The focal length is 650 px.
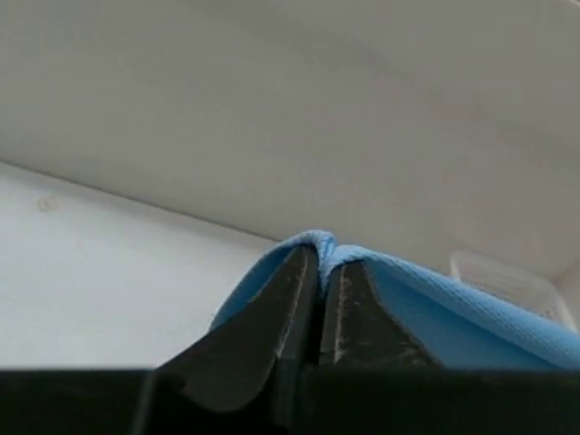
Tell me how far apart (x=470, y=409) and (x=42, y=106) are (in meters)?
0.88

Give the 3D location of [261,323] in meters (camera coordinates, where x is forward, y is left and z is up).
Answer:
(0.098, 0.004, -0.016)

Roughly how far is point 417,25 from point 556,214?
458 millimetres

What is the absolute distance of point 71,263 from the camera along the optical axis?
851 millimetres

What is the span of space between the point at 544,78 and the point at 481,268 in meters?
0.39

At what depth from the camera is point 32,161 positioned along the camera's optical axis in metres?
0.90

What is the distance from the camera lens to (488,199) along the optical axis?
3.296 ft

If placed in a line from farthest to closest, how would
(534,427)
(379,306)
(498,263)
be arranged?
(498,263) > (379,306) > (534,427)

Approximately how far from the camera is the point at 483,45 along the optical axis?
2.597ft

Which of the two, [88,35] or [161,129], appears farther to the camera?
[161,129]

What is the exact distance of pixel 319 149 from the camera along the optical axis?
2.988ft

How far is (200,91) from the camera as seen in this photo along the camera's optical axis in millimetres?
828

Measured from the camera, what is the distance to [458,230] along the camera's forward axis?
105.8cm

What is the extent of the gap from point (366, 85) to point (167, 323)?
1.310 ft

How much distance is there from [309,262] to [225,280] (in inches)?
32.45

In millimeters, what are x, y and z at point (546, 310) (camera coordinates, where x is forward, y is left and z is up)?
(1161, -471, -170)

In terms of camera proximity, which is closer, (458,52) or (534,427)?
(534,427)

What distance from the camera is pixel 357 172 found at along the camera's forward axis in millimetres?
949

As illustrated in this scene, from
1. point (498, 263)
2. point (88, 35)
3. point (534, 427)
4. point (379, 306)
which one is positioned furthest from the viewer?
point (498, 263)

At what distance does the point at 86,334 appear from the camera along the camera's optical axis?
797mm

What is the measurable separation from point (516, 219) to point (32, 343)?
0.73 metres

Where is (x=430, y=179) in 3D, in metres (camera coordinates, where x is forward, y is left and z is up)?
(0.965, -0.213, 0.058)

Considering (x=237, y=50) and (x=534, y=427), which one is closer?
(x=534, y=427)
